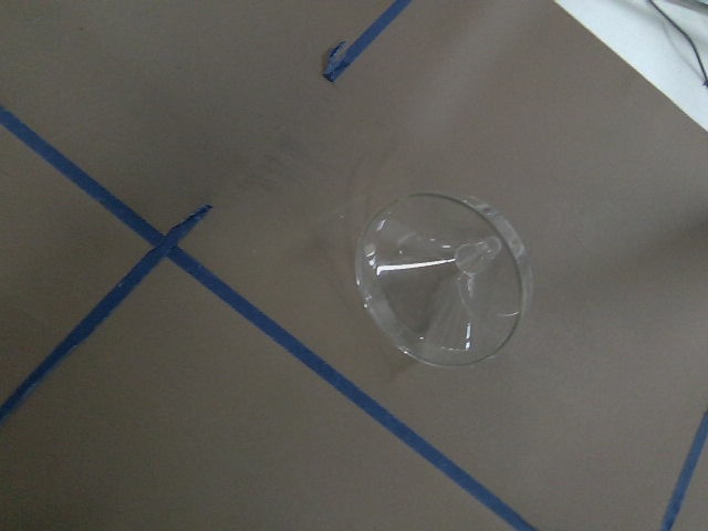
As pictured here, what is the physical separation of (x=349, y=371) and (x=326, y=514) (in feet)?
0.286

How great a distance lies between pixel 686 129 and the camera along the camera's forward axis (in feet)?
1.526

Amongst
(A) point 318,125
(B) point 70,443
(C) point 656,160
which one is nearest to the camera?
(B) point 70,443

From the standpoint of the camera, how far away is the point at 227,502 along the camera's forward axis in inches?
11.88

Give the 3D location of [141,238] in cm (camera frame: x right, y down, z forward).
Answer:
(-13.4, -1.9, 32.4)

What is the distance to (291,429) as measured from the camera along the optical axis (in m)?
0.320

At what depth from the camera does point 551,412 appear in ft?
1.203

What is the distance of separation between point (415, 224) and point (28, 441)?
27.5 centimetres

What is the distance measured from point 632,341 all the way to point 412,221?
197mm

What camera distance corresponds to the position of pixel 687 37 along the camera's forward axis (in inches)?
25.81

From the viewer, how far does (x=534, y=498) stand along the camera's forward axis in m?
0.349

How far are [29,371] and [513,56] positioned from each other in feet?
1.388

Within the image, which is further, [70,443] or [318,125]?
[318,125]

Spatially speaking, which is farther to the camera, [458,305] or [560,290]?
[560,290]

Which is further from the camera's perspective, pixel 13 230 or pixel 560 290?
pixel 560 290

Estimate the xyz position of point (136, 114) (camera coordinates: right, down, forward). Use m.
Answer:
(-0.145, -0.103, 0.342)

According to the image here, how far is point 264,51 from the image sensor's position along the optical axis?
37.7 centimetres

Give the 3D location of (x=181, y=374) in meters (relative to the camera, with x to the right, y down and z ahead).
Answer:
(-0.105, 0.064, 0.312)

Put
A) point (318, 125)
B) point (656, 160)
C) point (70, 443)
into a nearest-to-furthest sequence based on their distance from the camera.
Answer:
point (70, 443) < point (318, 125) < point (656, 160)

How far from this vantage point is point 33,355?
295 millimetres

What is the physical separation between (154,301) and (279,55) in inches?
7.85

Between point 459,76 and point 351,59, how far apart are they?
0.090 metres

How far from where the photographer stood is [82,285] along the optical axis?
0.309 metres
